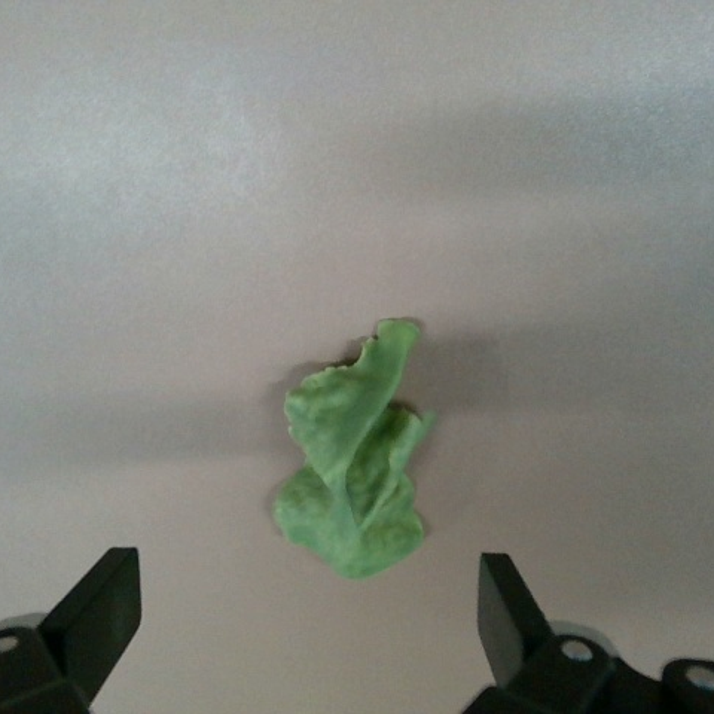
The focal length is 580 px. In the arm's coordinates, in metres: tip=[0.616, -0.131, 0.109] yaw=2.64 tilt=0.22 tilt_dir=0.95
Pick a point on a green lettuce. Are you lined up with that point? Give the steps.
Green lettuce: pixel (347, 505)
Spot straight below the gripper: (326, 457)
Error right in the image ≈ 0.008 m
Error up in the image ≈ -0.021 m
Image right, in the arm's axes = (cos(yaw), sin(yaw)) = (cos(2.64), sin(2.64)) = (-0.877, 0.481)
Image up, in the arm's axes = (-sin(yaw), cos(yaw)) = (-0.481, -0.877)
Move = error right · image right + error up · image up = 0.008 · (-0.877, 0.481) + (-0.021) · (-0.481, -0.877) = (0.003, 0.022) m
Target = tip + move = (0.616, -0.131) + (0.003, 0.022) = (0.619, -0.109) m
Length of the move = √(0.003² + 0.022²) = 0.022 m
Lined up (within 0.02 m)? 0.022 ≥ 0.02, so no
